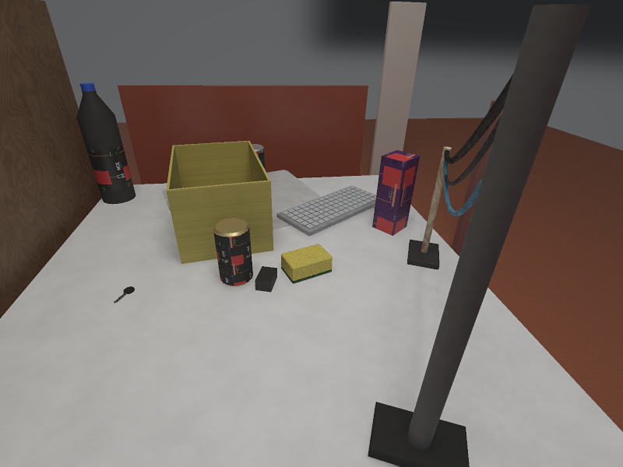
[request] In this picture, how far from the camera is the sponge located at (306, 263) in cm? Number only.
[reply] 68.4
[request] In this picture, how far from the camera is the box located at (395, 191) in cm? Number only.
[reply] 80.7
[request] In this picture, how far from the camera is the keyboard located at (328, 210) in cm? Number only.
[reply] 93.0
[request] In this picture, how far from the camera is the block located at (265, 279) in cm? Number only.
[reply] 66.3
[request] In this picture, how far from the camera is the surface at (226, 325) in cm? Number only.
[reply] 58.9
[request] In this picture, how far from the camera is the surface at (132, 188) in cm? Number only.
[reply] 100.4
